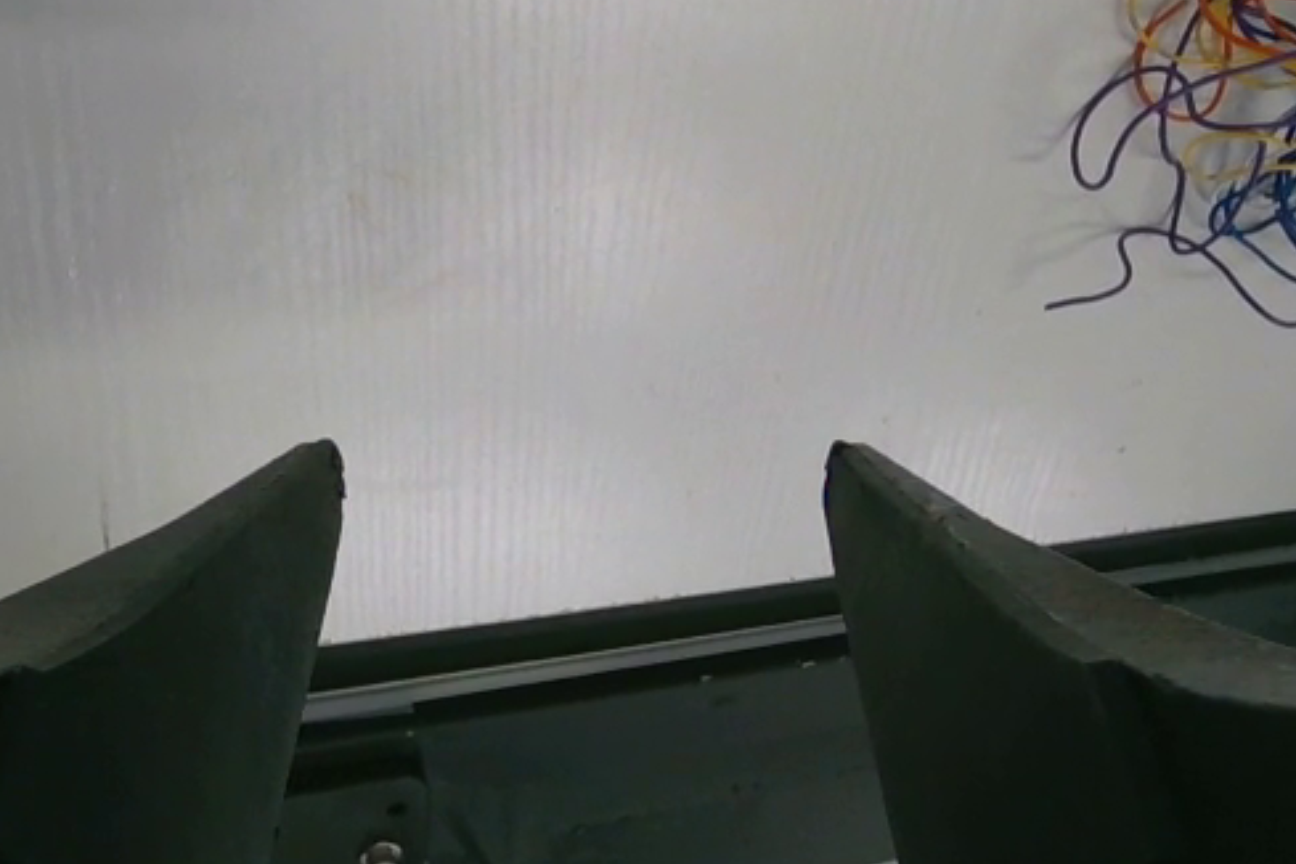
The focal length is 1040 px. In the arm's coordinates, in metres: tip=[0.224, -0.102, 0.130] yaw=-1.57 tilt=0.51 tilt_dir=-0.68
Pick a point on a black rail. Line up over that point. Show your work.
Black rail: pixel (799, 701)
Spot straight below the gripper: (421, 194)
Error right in the picture ~ 0.122 m
Error up in the picture ~ -0.210 m
Picture right, in the arm's axes = (cos(yaw), sin(yaw)) = (cos(-1.57), sin(-1.57)) = (0.001, -1.000)
Picture up, in the arm's axes = (-sin(yaw), cos(yaw)) = (1.000, 0.001)
Move = error right * picture right + error up * picture up = 0.122 * (0.001, -1.000) + (-0.210) * (1.000, 0.001) = (-0.210, -0.122) m
Target = tip + move = (0.224, -0.102) + (-0.210, -0.122) = (0.014, -0.224) m
Distance to move = sqrt((-0.210)**2 + (-0.122)**2) = 0.243 m
Lined up before the move (within 0.02 m)? 0.243 >= 0.02, so no
